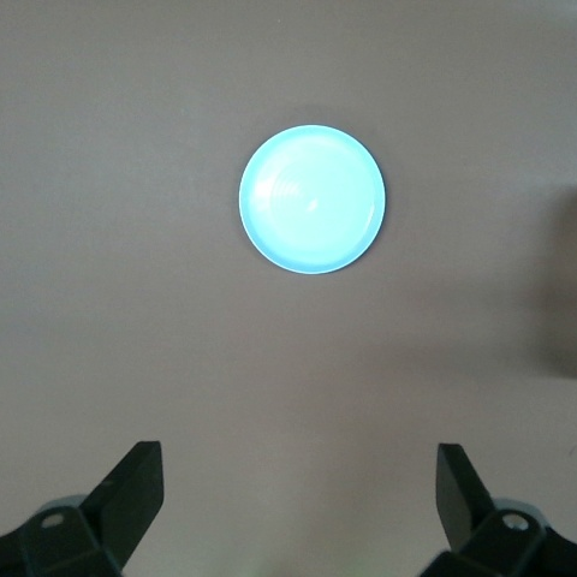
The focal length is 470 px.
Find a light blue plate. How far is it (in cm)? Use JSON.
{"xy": [311, 201], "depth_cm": 60.5}
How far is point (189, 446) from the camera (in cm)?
66.1
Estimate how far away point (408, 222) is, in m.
0.608
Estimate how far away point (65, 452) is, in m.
0.668
